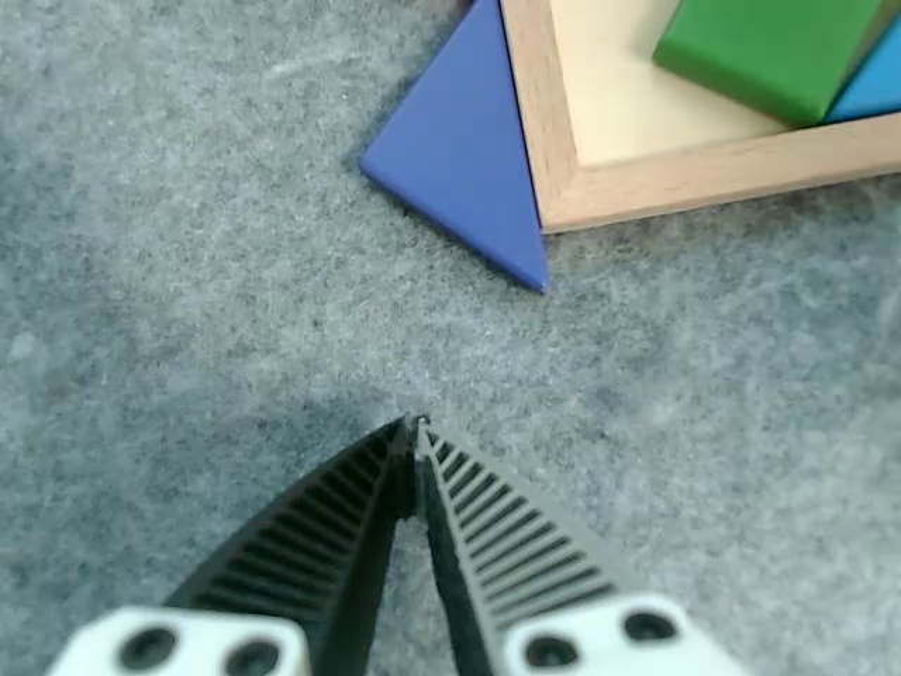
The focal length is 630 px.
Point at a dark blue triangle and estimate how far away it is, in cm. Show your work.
Position in the image: (465, 148)
Edge pixels: (363, 173), (524, 143)
Apparent size = √((524 - 363)² + (173 - 143)²) = 164 px
Physical size ≈ 3.3 cm
Distance = focal length · physical size / apparent size = 630 · 3.3 / 164 = 12.7 cm
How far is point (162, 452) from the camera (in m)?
0.14
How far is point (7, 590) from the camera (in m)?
0.14
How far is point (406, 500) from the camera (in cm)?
11.9
